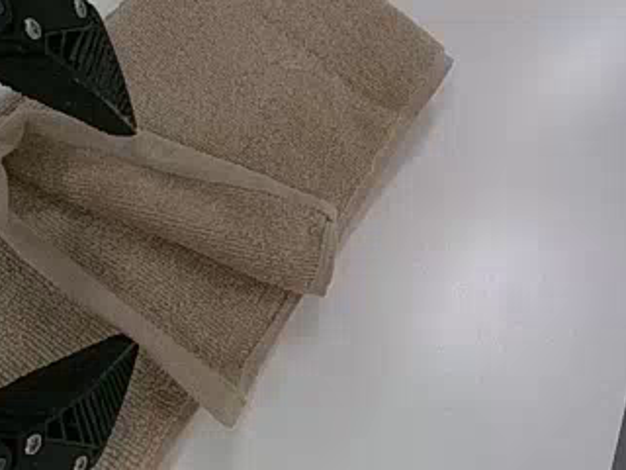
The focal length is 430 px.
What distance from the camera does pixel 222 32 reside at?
9.68 inches

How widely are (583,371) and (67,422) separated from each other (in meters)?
0.321

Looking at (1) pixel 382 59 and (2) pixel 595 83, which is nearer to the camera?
(1) pixel 382 59

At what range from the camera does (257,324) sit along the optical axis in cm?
21.8

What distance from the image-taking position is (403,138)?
0.267 meters

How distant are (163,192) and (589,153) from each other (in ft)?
1.157

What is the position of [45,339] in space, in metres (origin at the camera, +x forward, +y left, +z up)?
(0.180, 0.116, -0.045)

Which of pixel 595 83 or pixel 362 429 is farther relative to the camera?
pixel 595 83

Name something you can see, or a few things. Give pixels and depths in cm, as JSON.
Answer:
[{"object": "bunched towel", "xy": [175, 216], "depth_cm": 20.1}]

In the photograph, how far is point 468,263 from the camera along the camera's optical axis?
0.942ft

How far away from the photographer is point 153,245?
20.6 cm

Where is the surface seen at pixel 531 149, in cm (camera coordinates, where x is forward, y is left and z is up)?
(33.9, -17.2, 6.7)

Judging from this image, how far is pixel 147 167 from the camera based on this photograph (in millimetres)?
205

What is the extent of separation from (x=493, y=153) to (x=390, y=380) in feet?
0.616

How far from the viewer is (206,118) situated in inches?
8.95

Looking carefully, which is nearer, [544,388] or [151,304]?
[151,304]

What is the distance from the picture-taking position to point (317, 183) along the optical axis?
0.239m

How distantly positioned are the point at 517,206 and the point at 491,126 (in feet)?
0.213
